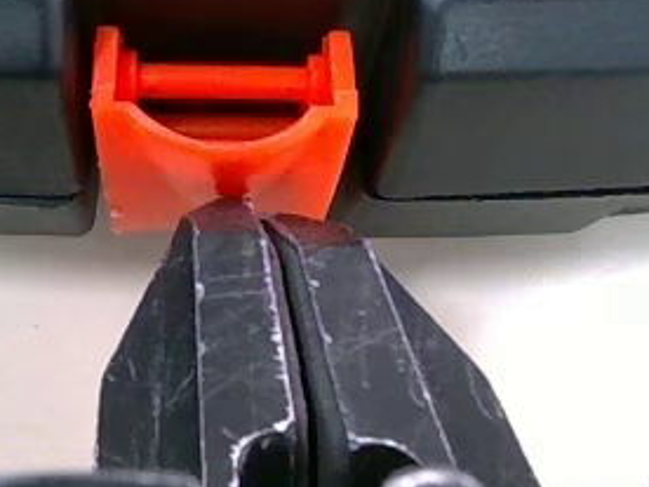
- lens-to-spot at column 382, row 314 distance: 7.5 cm
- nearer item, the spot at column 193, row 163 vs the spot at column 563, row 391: the spot at column 193, row 163
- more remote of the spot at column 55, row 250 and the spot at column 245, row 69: the spot at column 55, row 250
